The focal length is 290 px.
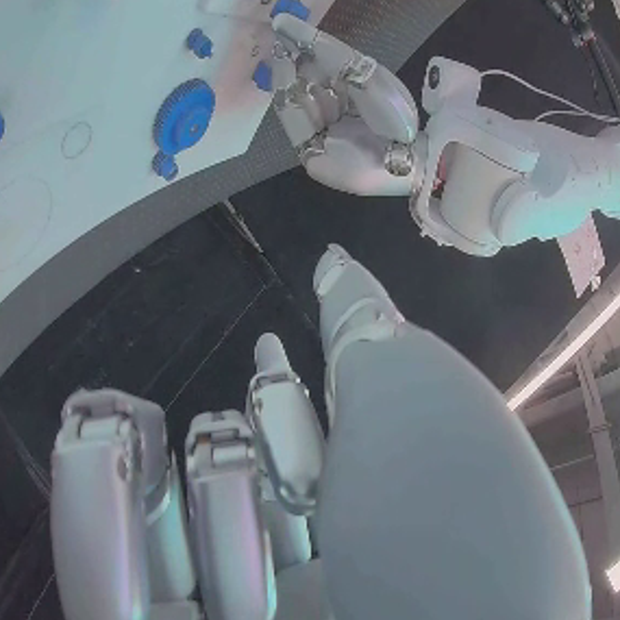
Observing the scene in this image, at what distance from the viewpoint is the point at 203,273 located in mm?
914

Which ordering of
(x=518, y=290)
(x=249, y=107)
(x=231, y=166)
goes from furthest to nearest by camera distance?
1. (x=518, y=290)
2. (x=231, y=166)
3. (x=249, y=107)

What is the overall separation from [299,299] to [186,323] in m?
0.421

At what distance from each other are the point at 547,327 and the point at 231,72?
130.5 centimetres

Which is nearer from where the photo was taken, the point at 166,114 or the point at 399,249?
the point at 166,114

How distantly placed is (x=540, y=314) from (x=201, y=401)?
1.289 metres

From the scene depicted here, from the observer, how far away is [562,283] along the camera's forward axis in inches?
35.90

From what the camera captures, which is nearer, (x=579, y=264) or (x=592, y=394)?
(x=579, y=264)

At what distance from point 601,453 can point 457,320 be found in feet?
6.353

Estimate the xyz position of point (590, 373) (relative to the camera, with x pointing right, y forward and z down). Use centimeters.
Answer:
(254.9, 184.7, 34.6)

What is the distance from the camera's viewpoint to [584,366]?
75.60 inches

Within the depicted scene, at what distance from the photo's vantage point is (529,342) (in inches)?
39.75

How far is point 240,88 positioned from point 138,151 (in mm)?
122

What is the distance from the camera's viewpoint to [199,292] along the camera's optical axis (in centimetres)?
89.2

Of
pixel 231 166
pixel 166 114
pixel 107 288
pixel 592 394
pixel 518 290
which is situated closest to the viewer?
pixel 166 114

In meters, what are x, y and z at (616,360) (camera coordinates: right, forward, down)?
(3.199, 1.960, 0.254)

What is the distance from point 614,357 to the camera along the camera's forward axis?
1.988 meters

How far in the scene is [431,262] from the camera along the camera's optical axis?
100.1 centimetres

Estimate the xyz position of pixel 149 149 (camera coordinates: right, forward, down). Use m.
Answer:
(-0.152, 0.247, -0.124)

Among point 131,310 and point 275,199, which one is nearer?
point 131,310

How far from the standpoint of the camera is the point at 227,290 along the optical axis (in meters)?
0.950

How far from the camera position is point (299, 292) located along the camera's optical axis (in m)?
1.100

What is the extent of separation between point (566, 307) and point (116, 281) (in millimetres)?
1618
